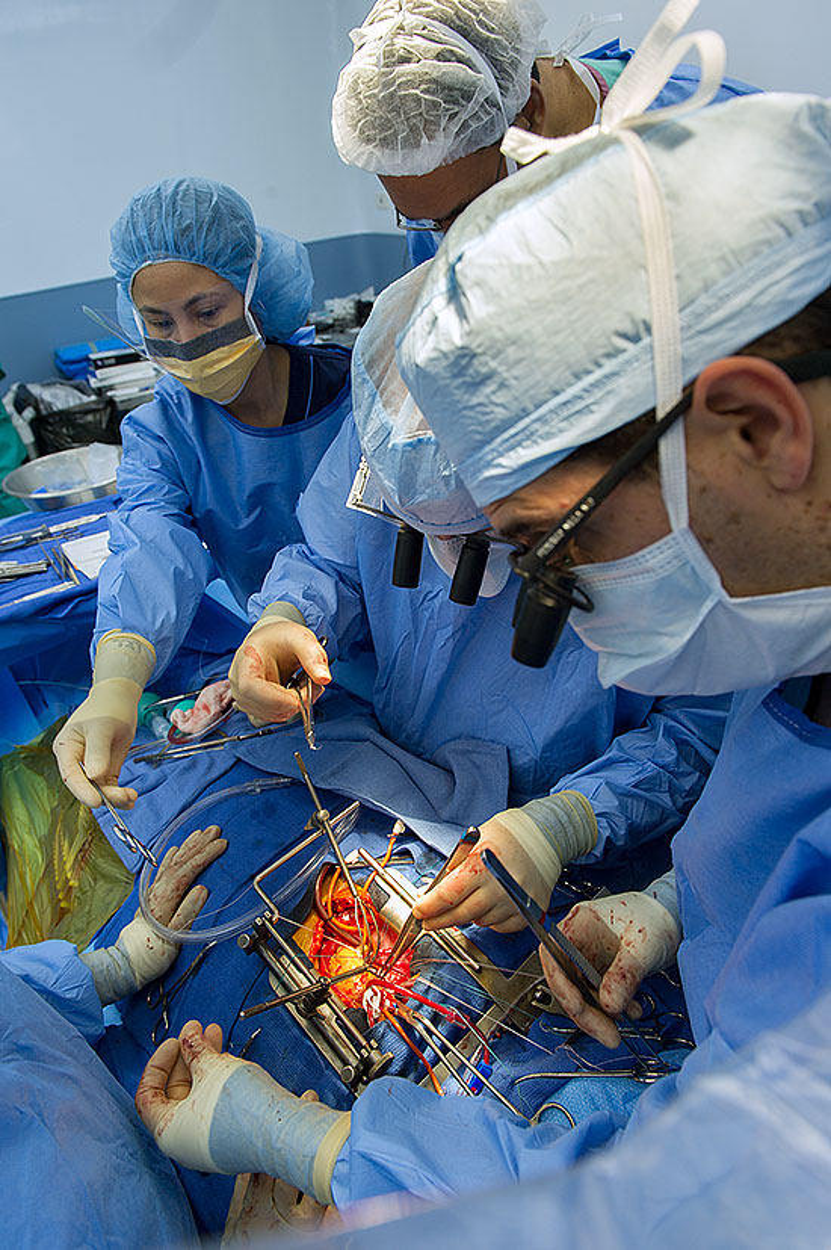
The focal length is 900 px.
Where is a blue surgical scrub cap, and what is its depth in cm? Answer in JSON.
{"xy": [212, 247], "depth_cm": 114.9}
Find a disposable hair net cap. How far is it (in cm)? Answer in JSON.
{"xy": [404, 425], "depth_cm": 75.7}
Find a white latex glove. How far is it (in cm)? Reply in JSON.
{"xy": [237, 1116], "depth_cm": 71.2}
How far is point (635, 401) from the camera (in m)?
0.480
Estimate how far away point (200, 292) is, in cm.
117.6
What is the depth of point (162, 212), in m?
1.110
